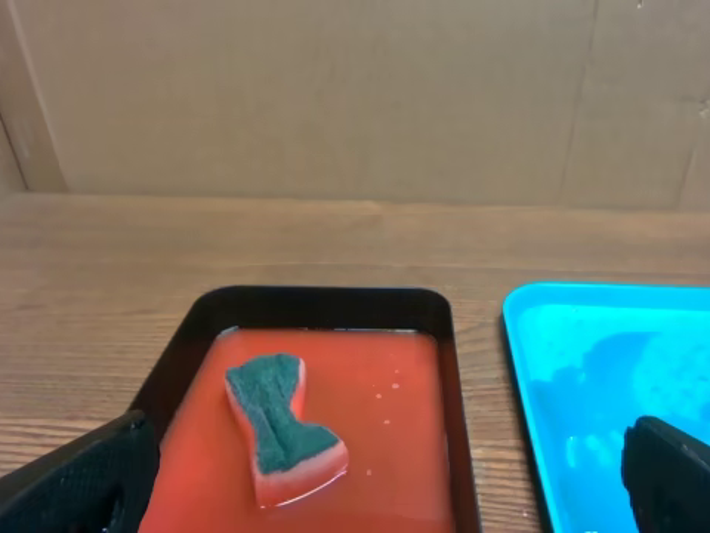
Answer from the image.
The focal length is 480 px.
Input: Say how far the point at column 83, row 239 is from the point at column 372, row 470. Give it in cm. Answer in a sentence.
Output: The segment joining the point at column 83, row 239 and the point at column 372, row 470 has a length of 44.9cm.
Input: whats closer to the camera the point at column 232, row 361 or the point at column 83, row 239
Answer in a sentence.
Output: Comparing the point at column 232, row 361 with the point at column 83, row 239, the nearer to the camera is the point at column 232, row 361.
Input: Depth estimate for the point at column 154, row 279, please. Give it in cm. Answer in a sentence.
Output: The picture puts the point at column 154, row 279 at a depth of 47.9cm.
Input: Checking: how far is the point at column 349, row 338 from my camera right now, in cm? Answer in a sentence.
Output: From the viewpoint of this photo, the point at column 349, row 338 is 37.6cm away.
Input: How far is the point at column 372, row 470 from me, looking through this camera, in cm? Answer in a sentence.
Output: The point at column 372, row 470 lies at roughly 27.3cm from the camera.
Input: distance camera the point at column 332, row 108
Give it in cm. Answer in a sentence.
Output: Relative to the camera, the point at column 332, row 108 sits at a depth of 59.3cm.
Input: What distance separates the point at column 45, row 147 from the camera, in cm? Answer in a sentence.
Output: The camera is separated from the point at column 45, row 147 by 68.1cm.
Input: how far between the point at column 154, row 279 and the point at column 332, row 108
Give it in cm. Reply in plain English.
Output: Straight-line distance, the point at column 154, row 279 to the point at column 332, row 108: 28.7cm.
